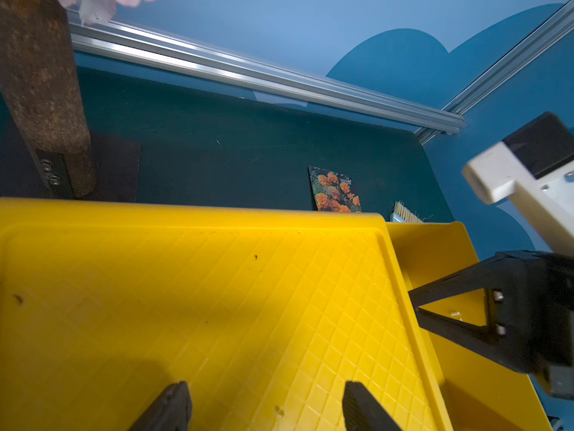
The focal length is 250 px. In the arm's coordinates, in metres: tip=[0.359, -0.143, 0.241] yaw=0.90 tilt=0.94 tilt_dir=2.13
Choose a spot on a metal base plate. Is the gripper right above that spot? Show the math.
Metal base plate: pixel (14, 179)
Spot straight below the gripper: (247, 374)
Error right in the picture ≈ -0.197 m
Error up in the picture ≈ 0.168 m
Picture right, in the arm's axes = (cos(yaw), sin(yaw)) = (cos(0.90), sin(0.90)) = (0.622, 0.783)
Picture up, in the arm's axes = (-sin(yaw), cos(yaw)) = (-0.783, 0.622)
Move = error right × picture right + error up × picture up = -0.197 × (0.622, 0.783) + 0.168 × (-0.783, 0.622) = (-0.254, -0.050) m
New position = tip + move = (0.359, -0.143) + (-0.254, -0.050) = (0.105, -0.193) m
Distance to move = √((-0.254)² + (-0.050)²) = 0.259 m
Lined up (within 0.02 m)? 0.259 ≥ 0.02, so no
